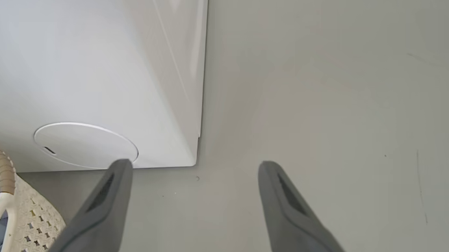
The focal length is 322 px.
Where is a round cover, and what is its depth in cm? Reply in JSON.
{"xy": [86, 145], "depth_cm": 31.4}
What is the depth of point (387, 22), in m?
0.400
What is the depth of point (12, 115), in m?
0.272
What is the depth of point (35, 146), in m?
0.325
